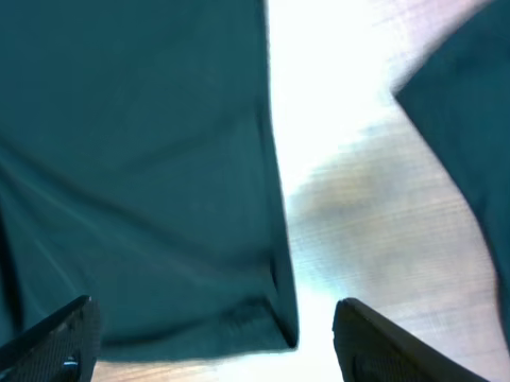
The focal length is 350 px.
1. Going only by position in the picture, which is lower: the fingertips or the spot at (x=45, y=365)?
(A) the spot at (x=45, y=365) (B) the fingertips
A
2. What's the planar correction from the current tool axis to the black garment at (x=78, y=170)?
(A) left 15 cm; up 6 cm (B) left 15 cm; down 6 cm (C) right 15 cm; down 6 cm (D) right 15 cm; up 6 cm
B
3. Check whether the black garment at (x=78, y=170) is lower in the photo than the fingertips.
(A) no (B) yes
A
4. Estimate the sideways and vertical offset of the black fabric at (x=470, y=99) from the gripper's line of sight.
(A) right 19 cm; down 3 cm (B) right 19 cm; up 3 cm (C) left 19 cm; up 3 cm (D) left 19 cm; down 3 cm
B
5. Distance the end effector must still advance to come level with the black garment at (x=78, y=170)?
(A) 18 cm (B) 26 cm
B
